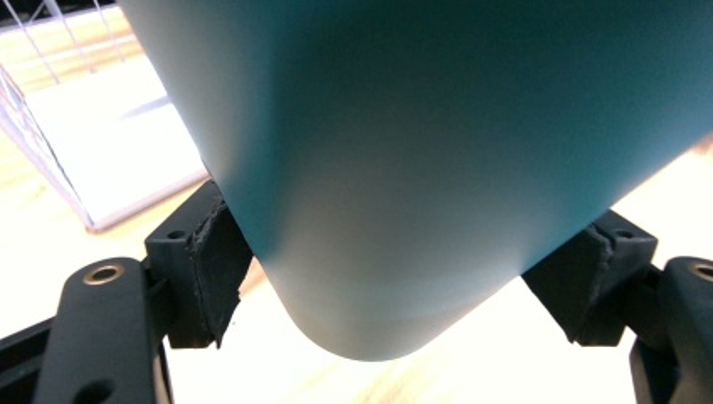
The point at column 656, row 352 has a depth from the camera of seven centimetres.
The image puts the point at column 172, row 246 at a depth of seven centimetres.
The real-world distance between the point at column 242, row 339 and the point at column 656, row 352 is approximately seventeen centimetres.
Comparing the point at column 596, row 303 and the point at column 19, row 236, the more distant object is the point at column 19, row 236.
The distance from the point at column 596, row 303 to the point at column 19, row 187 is thirty-three centimetres.
